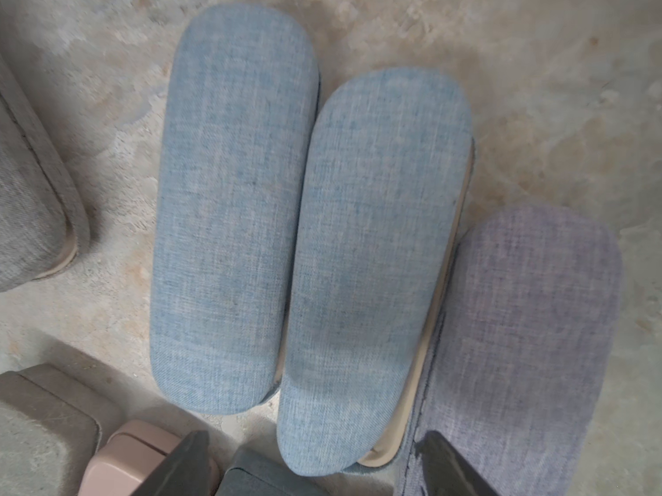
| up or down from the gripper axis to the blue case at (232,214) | up |
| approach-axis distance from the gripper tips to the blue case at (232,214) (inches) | 2 |
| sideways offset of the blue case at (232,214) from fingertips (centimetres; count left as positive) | +3 |
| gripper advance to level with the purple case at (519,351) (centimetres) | 2 |
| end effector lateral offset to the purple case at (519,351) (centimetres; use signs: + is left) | -8 |
